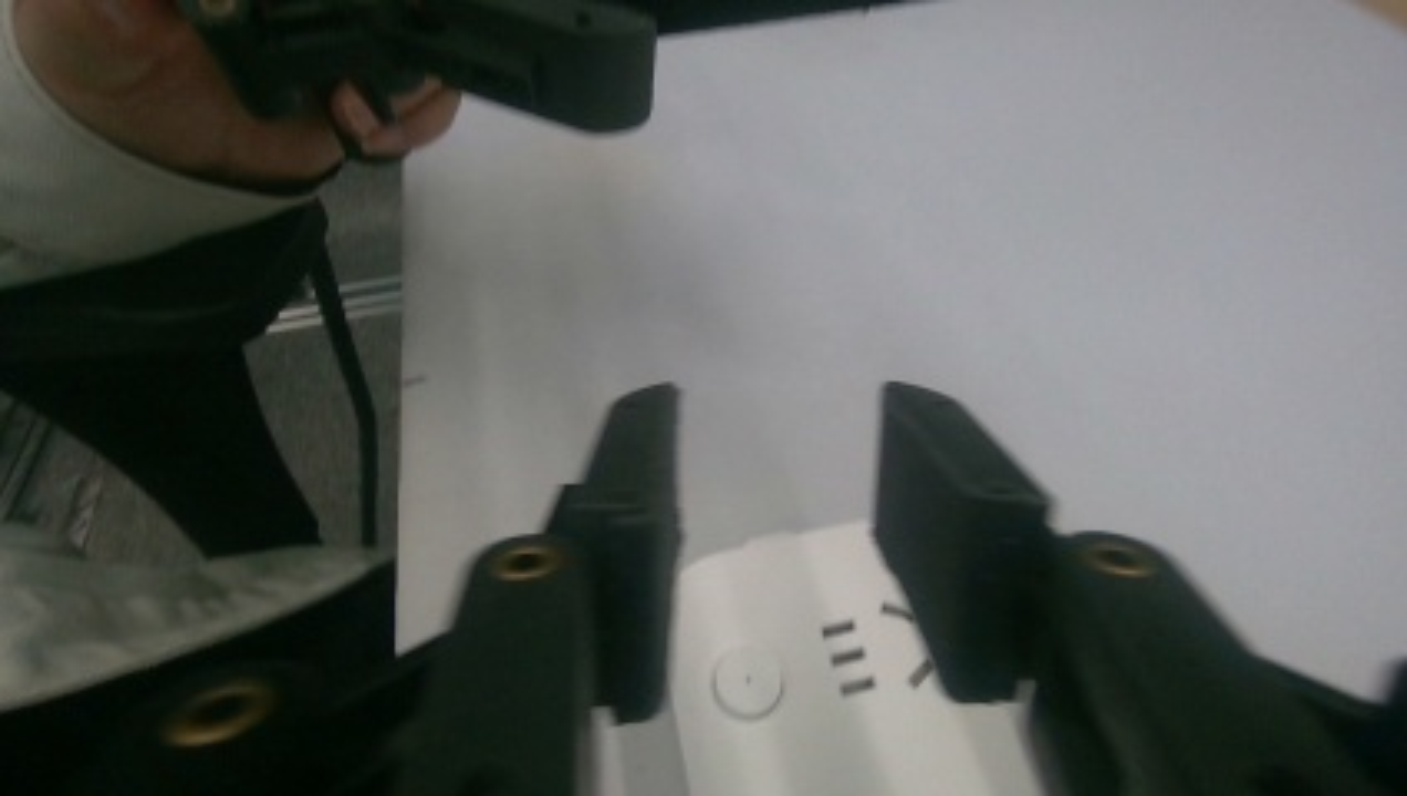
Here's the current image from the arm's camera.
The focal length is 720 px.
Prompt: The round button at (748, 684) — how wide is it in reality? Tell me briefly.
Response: The estimated width of the round button at (748, 684) is 0.6in.

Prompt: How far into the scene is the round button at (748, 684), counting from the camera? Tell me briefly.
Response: From the viewpoint of this photo, the round button at (748, 684) is 6.0in away.

